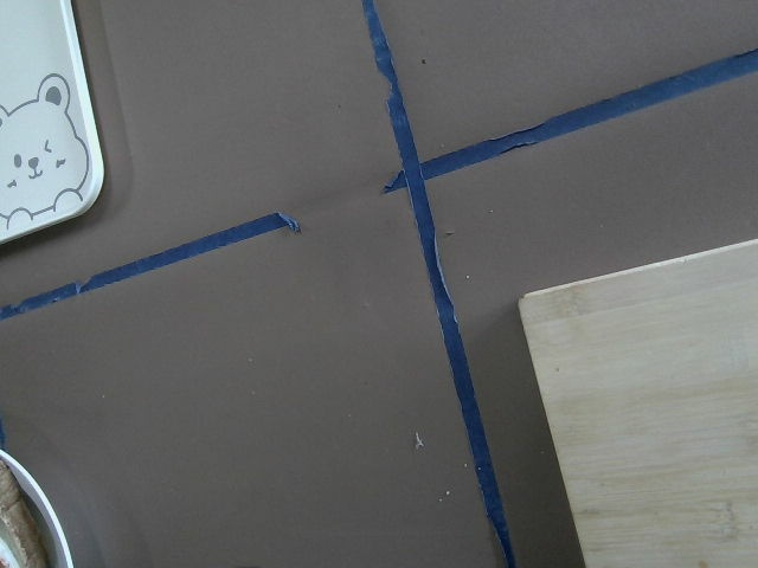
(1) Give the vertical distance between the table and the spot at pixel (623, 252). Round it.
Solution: Approx. 0 cm
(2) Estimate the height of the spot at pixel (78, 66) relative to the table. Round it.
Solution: Approx. 0 cm
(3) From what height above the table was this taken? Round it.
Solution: Approx. 30 cm
